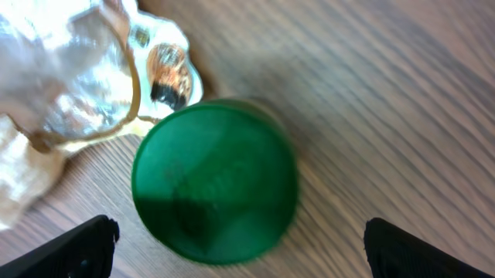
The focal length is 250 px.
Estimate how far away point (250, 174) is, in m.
0.092
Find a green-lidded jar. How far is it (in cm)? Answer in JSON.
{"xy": [215, 190], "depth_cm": 9.4}
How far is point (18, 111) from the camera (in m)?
0.136
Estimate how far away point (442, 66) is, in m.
0.155
